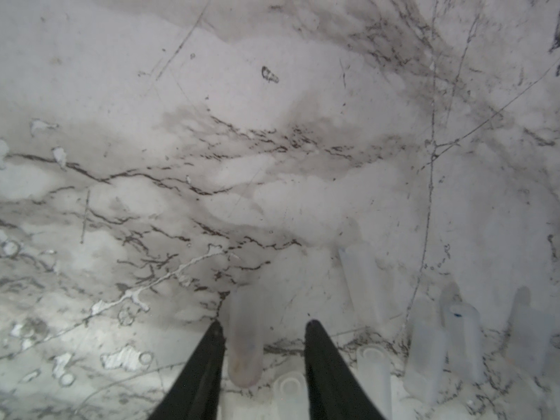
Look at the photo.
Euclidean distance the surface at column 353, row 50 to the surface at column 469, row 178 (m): 0.098
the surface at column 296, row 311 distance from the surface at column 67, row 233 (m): 0.102
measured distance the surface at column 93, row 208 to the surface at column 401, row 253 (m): 0.148
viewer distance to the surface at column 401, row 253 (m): 0.133
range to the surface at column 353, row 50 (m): 0.117
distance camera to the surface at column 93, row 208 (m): 0.088
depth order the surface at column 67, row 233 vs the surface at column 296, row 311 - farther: surface at column 296, row 311
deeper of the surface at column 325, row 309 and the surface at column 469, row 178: surface at column 469, row 178
